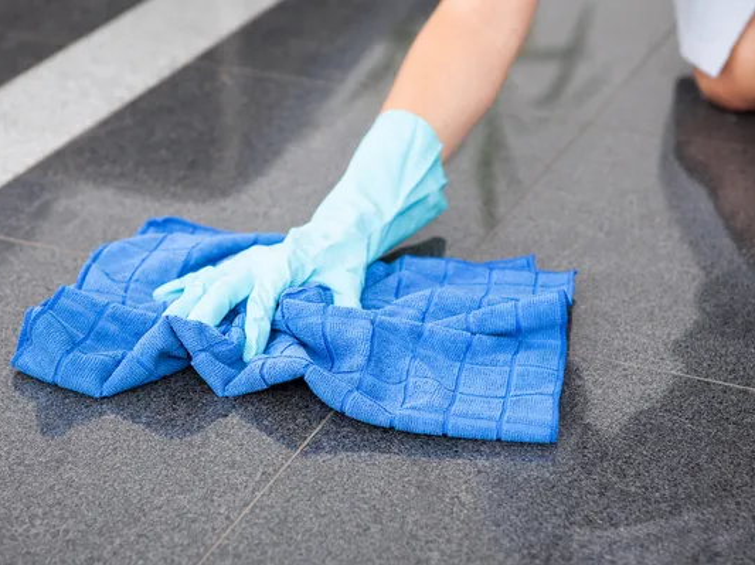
### Find the depth of the blue rubber glove near <330, 235>.
1.5 m

### At what distance from the camera does the blue cleaning cloth near <340, 354> appear?
1.4 m

